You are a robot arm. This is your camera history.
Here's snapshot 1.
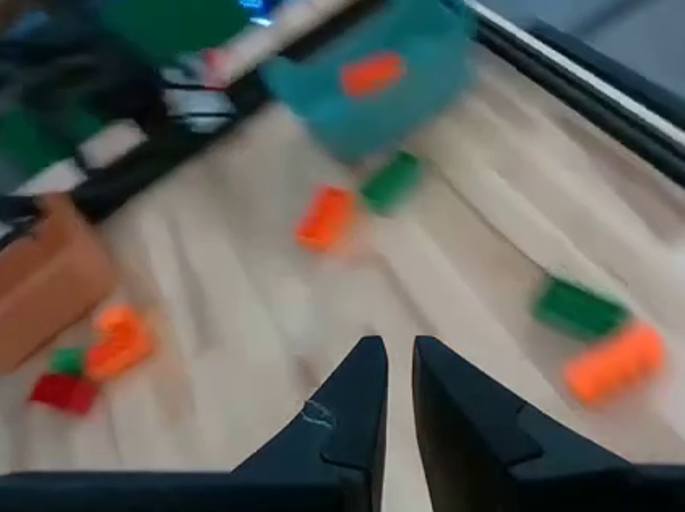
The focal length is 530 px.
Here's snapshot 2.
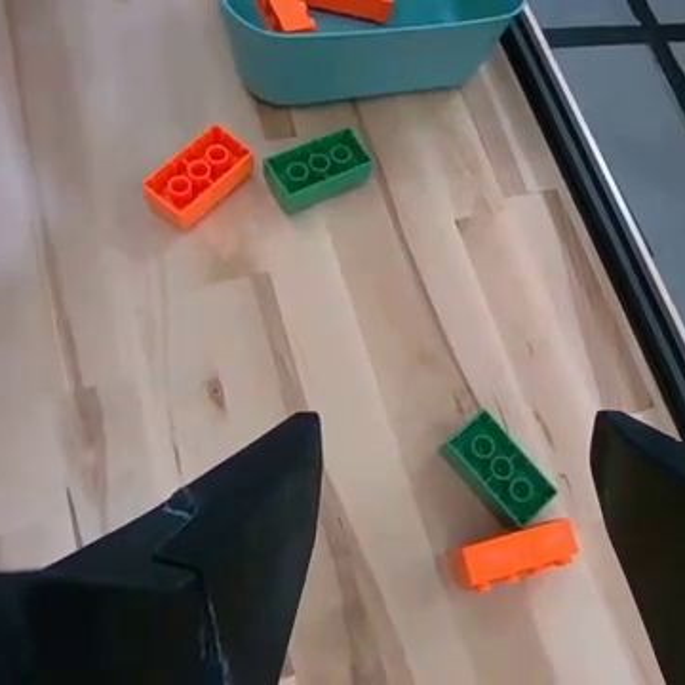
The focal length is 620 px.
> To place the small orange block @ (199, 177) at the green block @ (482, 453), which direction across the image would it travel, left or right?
right
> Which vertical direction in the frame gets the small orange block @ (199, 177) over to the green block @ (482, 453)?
down
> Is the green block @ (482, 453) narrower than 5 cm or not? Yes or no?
yes
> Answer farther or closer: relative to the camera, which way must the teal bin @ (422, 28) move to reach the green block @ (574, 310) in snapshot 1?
closer
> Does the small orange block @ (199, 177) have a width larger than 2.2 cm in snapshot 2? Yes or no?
yes
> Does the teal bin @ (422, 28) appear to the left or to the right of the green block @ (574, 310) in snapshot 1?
left
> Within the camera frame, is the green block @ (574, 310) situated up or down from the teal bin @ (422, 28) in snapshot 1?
down
